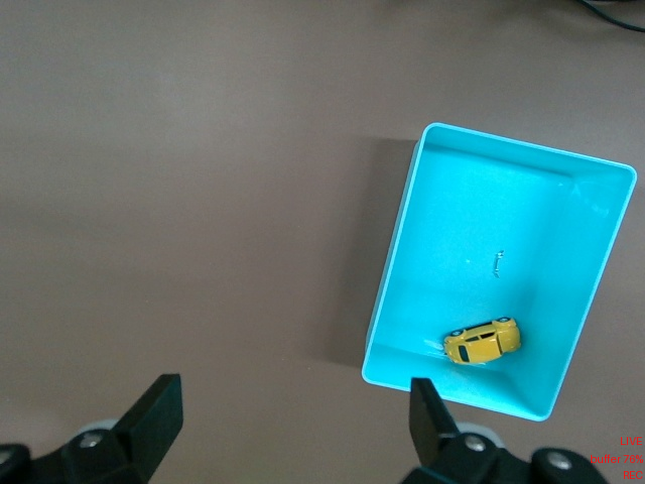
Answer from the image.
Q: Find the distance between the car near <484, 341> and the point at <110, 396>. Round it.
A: 58 cm.
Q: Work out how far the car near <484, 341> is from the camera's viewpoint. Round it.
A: 54 cm.
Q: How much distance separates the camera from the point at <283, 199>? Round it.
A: 55 cm.
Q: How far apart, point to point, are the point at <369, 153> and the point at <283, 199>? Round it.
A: 14 cm.
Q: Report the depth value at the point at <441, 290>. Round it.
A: 56 cm.
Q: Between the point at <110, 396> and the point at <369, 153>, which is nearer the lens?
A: The point at <369, 153>.
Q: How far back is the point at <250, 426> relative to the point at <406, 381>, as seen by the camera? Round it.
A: 12 cm.
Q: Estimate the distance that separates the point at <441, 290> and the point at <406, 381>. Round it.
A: 14 cm.
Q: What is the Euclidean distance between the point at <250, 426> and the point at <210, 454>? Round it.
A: 9 cm.
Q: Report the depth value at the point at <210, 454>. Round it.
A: 63 cm.
